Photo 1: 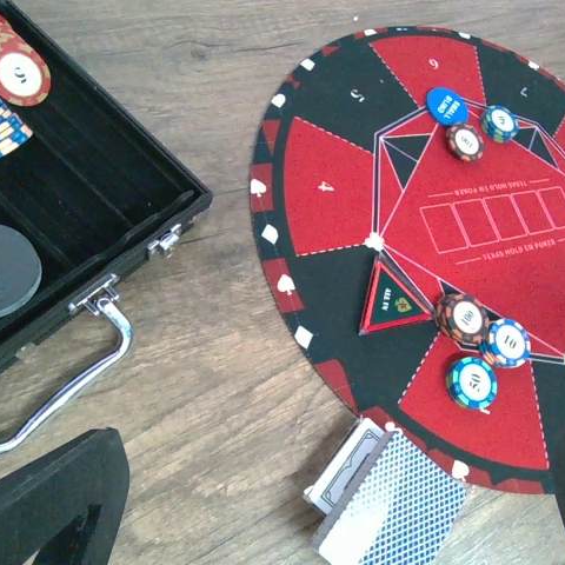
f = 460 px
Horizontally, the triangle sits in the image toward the right.
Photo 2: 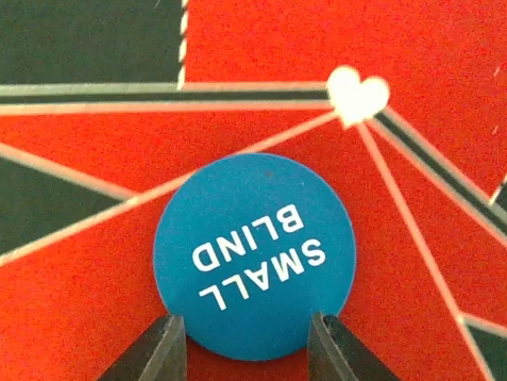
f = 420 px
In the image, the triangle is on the left.
